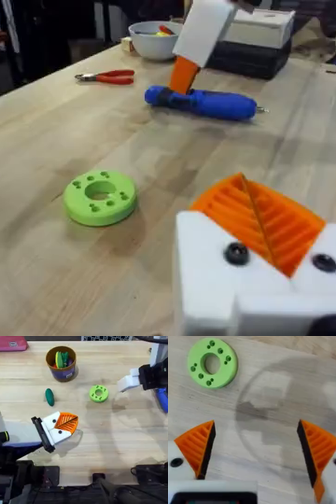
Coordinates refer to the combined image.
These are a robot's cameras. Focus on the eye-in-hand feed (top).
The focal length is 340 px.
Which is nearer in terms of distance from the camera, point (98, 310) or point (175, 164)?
point (98, 310)

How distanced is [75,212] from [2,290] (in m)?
0.108

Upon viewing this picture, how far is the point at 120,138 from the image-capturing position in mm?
560

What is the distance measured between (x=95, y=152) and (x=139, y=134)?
8.6 centimetres

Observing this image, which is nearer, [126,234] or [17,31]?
[126,234]

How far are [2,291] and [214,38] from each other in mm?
320

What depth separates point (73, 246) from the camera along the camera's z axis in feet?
1.213

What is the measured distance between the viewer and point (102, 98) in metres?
0.688

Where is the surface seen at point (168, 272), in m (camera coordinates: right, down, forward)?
(0.000, 0.106, 0.346)

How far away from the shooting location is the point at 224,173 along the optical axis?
1.600ft

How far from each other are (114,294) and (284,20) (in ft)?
2.342

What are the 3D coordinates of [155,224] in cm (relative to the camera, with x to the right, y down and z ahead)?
(-1.5, 6.7, 40.1)

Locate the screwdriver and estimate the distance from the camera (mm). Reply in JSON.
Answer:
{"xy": [203, 101], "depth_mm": 608}

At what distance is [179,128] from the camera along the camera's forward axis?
59.4 centimetres

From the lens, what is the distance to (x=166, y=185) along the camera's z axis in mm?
463

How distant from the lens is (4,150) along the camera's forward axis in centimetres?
52.8

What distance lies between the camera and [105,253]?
364 mm

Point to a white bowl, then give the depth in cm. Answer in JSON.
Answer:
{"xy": [155, 38], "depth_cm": 80.7}
